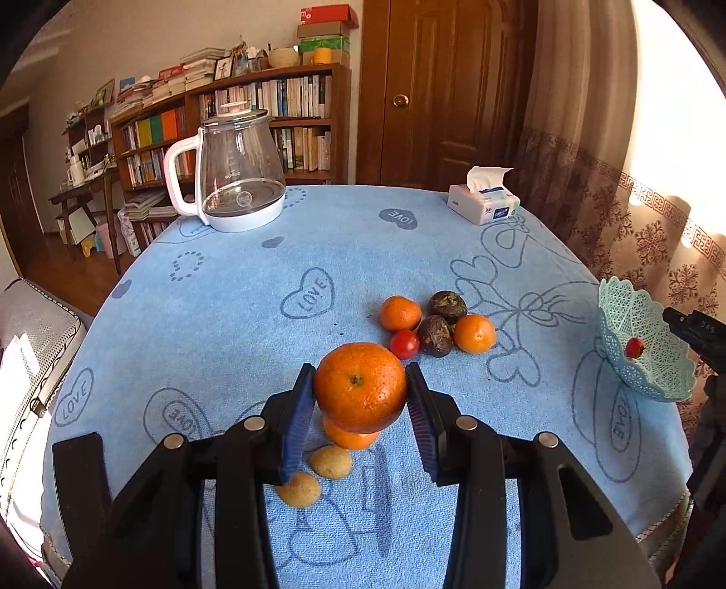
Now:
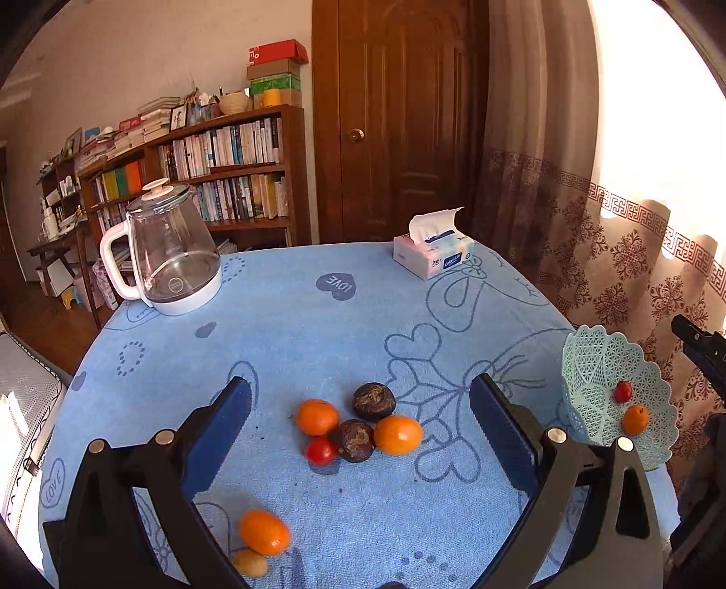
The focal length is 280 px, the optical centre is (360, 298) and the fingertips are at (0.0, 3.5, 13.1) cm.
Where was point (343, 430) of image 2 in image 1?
[428, 324]
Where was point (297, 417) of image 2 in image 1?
[381, 312]
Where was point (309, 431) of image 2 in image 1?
[393, 325]
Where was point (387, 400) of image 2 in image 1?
[462, 306]
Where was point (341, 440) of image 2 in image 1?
[426, 333]
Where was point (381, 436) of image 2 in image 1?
[460, 334]
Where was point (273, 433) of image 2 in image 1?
[353, 330]
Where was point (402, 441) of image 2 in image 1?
[478, 340]
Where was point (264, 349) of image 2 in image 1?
[338, 259]
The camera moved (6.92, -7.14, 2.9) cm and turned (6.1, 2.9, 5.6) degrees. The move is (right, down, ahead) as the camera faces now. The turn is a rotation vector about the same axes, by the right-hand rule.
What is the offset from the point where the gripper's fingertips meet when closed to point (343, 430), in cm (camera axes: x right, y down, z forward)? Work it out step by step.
Same point in image 1: (428, 324)
Lens distortion: too large to triangulate
Depth ≈ 22.2 cm
Right of the camera ≈ -1.4 cm
Down from the camera ≈ 11.4 cm
Offset = (right, down, depth) - fingertips = (-1.4, 11.4, 22.2) - (0.0, 3.5, 13.1) = (-1.4, 7.9, 9.1) cm
Between the fingers? no
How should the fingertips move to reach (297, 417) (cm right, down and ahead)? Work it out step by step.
Same point in image 1: (381, 312)
Lens distortion: too large to triangulate
Depth ≈ 23.6 cm
Right of the camera ≈ -5.7 cm
Down from the camera ≈ 10.9 cm
Offset = (right, down, depth) - fingertips = (-5.7, 10.9, 23.6) - (0.0, 3.5, 13.1) = (-5.7, 7.4, 10.5) cm
Between the fingers? no
